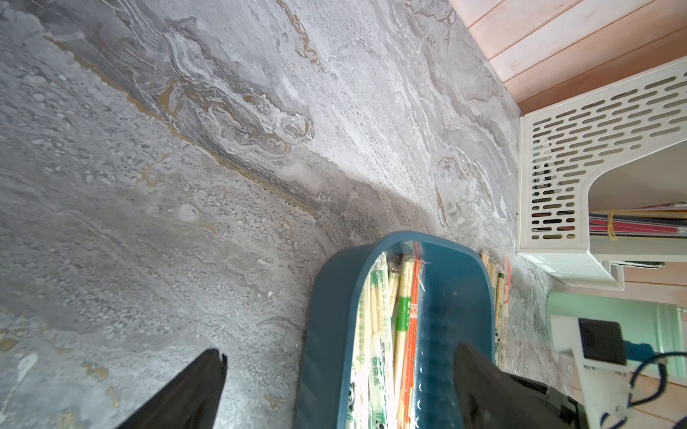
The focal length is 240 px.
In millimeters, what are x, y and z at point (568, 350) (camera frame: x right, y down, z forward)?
(202, 107, 210)

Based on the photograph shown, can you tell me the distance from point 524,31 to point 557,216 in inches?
11.09

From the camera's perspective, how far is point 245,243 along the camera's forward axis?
157 millimetres

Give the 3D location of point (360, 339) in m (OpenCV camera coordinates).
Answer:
(0.016, 0.080, 0.172)

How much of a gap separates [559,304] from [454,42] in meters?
0.486

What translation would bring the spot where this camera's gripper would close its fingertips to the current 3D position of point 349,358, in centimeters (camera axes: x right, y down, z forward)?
(0.6, 1.4, 2.3)

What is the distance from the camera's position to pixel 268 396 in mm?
158

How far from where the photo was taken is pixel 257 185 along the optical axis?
16.4cm

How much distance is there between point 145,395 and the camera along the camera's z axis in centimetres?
12.3

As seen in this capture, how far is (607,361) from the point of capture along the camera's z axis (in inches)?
7.64

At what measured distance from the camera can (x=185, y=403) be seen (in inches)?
2.86

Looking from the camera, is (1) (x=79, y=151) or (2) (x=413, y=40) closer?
(1) (x=79, y=151)

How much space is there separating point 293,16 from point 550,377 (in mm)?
676

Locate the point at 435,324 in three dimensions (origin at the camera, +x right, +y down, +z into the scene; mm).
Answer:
(92, 92, 226)

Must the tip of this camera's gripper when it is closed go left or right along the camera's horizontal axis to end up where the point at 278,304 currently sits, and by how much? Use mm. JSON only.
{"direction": "left", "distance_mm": 41}

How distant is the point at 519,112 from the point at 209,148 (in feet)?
1.840

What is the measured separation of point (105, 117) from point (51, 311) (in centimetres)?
8.9

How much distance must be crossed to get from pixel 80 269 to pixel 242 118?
11.4 centimetres

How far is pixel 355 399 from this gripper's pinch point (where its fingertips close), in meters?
0.096

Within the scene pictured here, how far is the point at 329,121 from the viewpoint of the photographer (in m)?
0.203

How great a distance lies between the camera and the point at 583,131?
0.380m

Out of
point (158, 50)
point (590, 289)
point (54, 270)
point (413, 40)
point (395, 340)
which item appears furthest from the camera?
point (590, 289)

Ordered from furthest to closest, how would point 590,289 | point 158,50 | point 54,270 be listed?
1. point 590,289
2. point 158,50
3. point 54,270

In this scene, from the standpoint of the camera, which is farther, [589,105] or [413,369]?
[589,105]

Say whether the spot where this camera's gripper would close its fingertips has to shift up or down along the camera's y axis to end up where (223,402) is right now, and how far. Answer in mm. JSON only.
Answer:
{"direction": "down", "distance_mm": 51}

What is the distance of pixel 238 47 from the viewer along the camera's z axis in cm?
16.3

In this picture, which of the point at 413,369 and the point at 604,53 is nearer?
the point at 413,369
